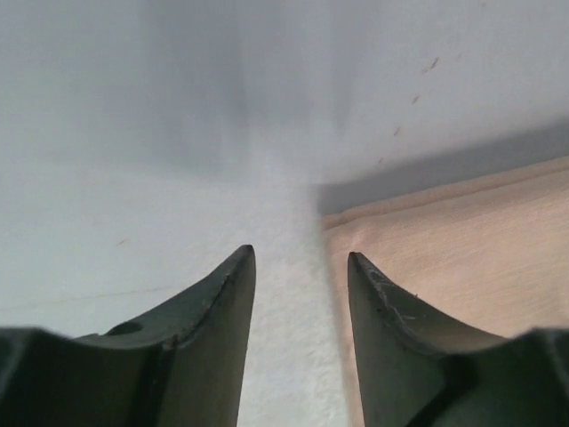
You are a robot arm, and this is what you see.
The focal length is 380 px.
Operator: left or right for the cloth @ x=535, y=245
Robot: Right for the cloth @ x=535, y=245.
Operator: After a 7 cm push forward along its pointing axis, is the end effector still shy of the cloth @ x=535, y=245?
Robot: No
